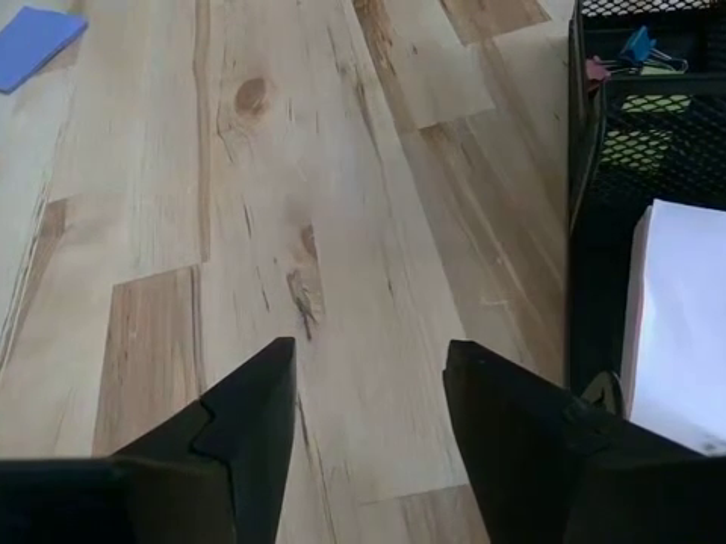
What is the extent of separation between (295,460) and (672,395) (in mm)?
102

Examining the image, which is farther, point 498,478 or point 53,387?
point 53,387

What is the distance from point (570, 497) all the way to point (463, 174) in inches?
6.07

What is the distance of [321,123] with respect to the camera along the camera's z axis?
233 millimetres

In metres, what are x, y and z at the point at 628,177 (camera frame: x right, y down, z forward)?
(0.079, -0.028, 0.155)

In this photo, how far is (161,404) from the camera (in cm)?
16.7

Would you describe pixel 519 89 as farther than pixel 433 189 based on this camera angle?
Yes

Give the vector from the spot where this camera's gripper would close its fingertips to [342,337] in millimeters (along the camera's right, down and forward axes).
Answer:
(-10, 3, 60)

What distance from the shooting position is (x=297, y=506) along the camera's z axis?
0.466ft

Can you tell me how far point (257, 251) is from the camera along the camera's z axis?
197mm

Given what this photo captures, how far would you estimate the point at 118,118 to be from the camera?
0.266m

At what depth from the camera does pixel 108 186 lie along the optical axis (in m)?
0.236

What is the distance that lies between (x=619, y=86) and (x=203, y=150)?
179mm

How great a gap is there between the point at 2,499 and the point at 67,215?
231 millimetres

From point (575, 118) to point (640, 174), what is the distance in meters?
0.047

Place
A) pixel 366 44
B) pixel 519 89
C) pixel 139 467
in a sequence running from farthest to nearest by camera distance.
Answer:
pixel 366 44 > pixel 519 89 > pixel 139 467

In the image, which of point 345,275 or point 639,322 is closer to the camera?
point 639,322

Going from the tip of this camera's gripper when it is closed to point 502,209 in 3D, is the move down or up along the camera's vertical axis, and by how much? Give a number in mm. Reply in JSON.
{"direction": "up", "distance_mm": 42}

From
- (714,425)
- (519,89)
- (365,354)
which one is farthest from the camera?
(519,89)

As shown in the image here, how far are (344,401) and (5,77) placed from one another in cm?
32.8

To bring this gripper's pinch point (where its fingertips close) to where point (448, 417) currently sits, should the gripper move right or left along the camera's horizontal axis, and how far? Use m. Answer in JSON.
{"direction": "right", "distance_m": 0.022}

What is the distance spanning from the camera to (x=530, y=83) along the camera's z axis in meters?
0.223

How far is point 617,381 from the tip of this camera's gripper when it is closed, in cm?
6.7

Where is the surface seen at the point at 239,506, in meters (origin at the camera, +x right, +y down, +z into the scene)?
(-0.016, 0.031, 0.063)

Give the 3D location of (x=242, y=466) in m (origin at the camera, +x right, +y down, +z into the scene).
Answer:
(-0.016, 0.025, 0.064)

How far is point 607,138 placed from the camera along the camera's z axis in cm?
14.6

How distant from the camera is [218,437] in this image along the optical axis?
0.063 m
